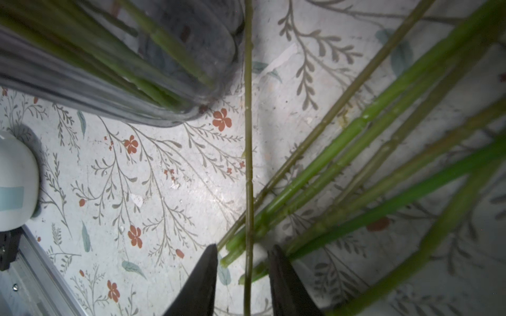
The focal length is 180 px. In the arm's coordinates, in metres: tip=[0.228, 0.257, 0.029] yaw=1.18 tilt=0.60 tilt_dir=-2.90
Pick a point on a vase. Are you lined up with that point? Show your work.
Vase: pixel (208, 54)
Spot straight below the gripper: (249, 244)
Error right in the image ≈ -0.010 m
Error up in the image ≈ 0.093 m
Image right, in the arm's axes = (cos(yaw), sin(yaw)) = (cos(1.18), sin(1.18)) = (0.381, 0.925)
Image up, in the arm's axes = (-sin(yaw), cos(yaw)) = (-0.925, 0.381)
Move = error right · image right + error up · image up = -0.010 · (0.381, 0.925) + 0.093 · (-0.925, 0.381) = (-0.090, 0.026) m
New position = tip + move = (0.228, 0.257) + (-0.090, 0.026) = (0.138, 0.283) m
Distance to move = √((-0.090)² + 0.026²) = 0.094 m
Lined up (within 0.02 m)? 0.094 ≥ 0.02, so no
